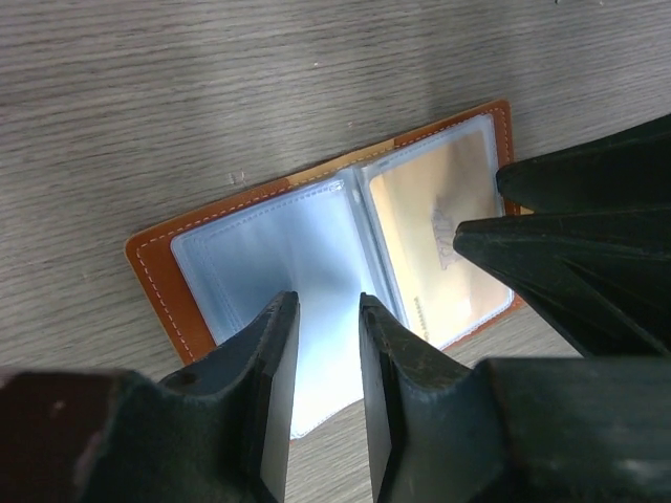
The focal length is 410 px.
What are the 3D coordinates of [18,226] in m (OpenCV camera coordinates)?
(-0.091, -0.008, 0.117)

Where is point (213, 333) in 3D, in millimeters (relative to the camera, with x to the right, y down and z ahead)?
(-45, 29, 149)

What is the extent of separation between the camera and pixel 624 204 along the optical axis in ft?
0.487

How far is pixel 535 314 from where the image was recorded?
0.224 metres

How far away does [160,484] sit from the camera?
0.039 m

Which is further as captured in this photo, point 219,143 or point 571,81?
point 571,81

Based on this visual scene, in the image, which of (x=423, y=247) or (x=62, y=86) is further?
(x=423, y=247)

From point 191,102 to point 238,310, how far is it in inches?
2.84

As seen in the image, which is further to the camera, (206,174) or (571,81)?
(571,81)

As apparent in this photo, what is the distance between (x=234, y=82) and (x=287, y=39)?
2.3cm

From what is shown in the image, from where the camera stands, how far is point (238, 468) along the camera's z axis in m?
0.064

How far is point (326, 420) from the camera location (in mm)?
184

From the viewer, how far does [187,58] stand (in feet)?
0.400

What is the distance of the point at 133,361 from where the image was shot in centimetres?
14.1

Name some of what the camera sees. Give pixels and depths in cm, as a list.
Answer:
- tan credit card [435, 236]: 17.3 cm

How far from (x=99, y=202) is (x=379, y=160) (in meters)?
0.095

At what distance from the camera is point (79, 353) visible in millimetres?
133

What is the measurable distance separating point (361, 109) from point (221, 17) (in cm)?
5.4
